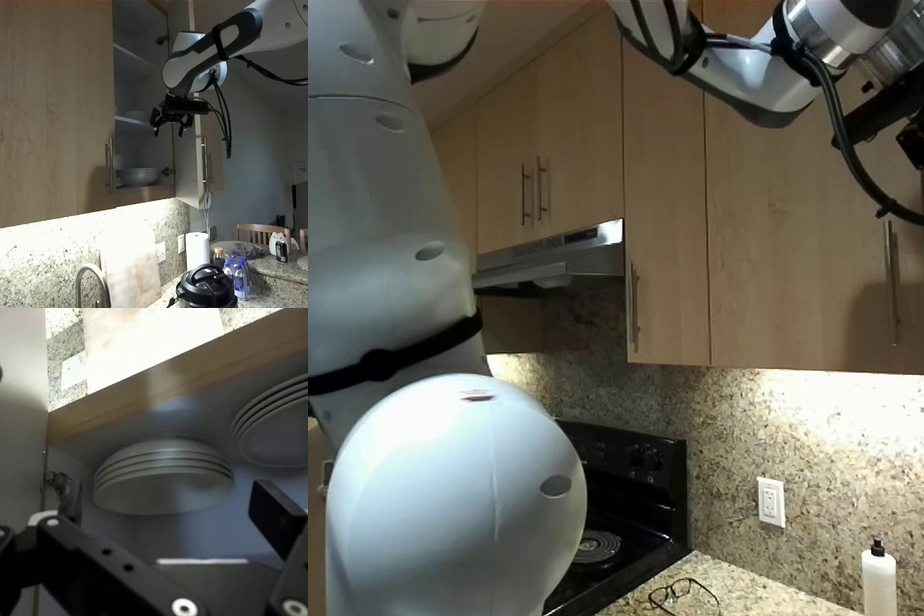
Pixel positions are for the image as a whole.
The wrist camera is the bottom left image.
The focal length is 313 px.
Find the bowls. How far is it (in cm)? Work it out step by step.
Pixel: (162, 478)
Opposite edges: (93, 482), (231, 471)
Span in pixels = √((231 - 93)² + (482 - 471)²) = 138 px
Actual span ≈ 21.6 cm
Distance from the camera = focal length · actual span / span in pixels = 313 · 21.6 / 138 = 49.0 cm
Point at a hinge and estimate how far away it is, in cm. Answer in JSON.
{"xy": [66, 491], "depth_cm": 14.4}
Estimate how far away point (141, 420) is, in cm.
43.1
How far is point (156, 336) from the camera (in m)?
0.803
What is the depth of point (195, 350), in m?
0.392
